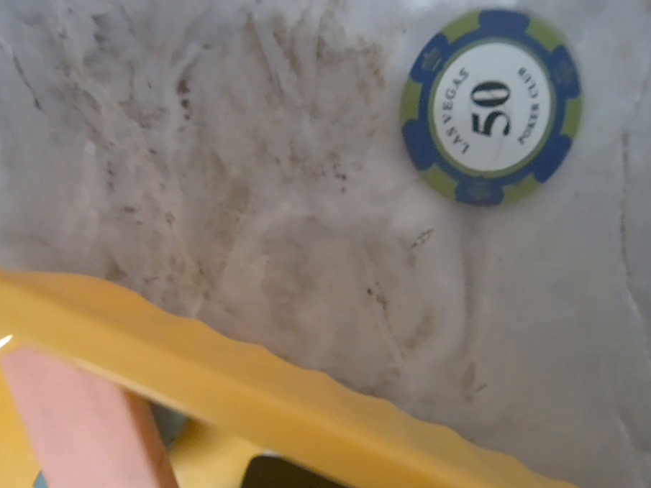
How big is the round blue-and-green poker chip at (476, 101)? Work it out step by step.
Real span ≈ 3.9 cm
Edge pixels: (408, 78), (574, 135)
Span in pixels = √((574 − 408)² + (135 − 78)²) = 176 px
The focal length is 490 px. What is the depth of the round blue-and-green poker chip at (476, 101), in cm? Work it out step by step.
Depth = focal length × real span / span in pixels = 490 × 3.9 / 176 = 10.9 cm
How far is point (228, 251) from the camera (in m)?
0.12
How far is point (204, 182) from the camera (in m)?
0.12
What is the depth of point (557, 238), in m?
0.12
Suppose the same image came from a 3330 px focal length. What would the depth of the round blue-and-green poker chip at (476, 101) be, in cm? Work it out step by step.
Depth = focal length × real span / span in pixels = 3330 × 3.9 / 176 = 73.8 cm
